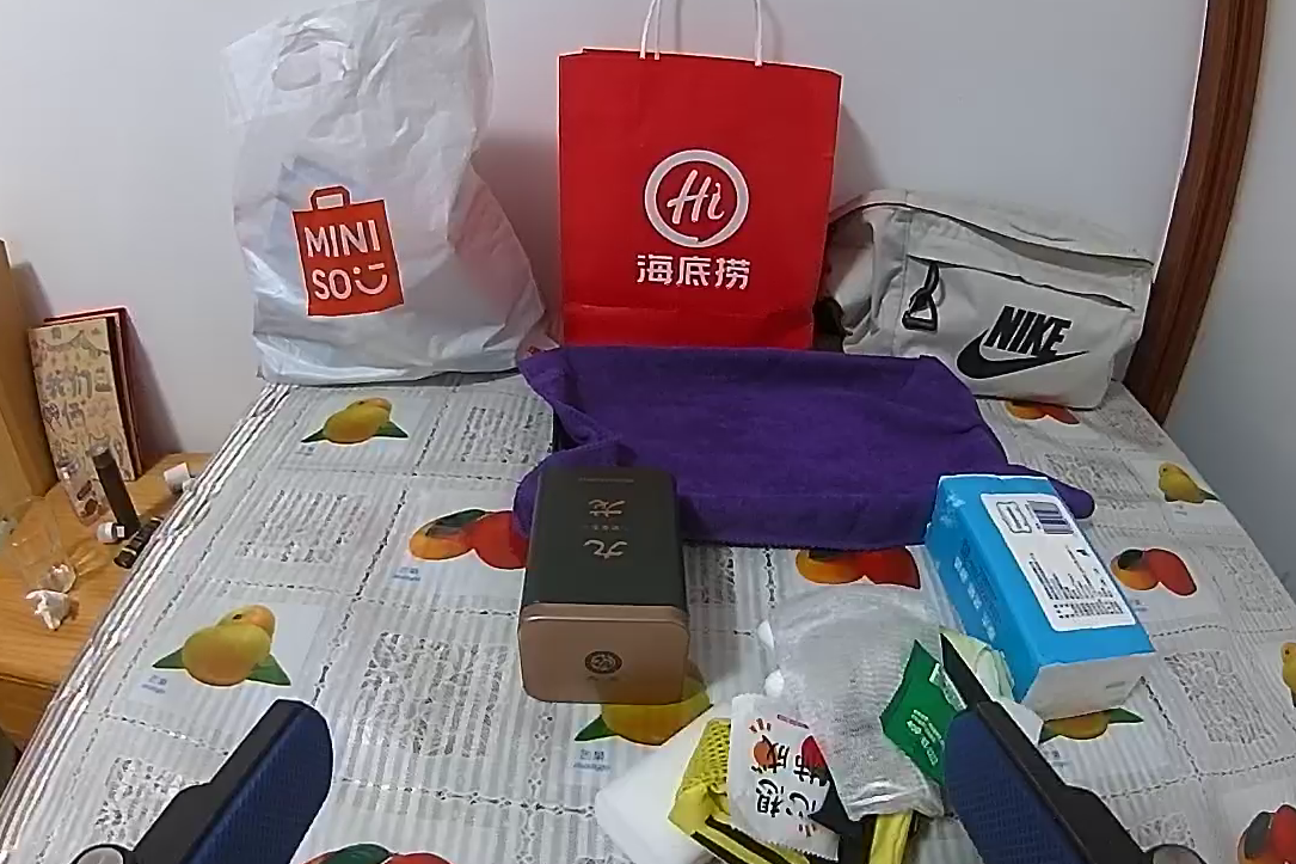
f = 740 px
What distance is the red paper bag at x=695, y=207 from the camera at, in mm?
575 mm
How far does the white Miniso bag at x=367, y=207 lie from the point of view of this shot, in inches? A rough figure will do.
19 in
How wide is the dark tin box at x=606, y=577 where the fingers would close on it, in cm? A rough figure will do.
8 cm
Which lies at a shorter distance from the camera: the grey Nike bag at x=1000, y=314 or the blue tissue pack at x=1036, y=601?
The blue tissue pack
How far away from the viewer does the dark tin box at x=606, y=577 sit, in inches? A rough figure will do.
14 in
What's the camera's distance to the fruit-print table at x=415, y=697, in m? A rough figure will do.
0.36 m
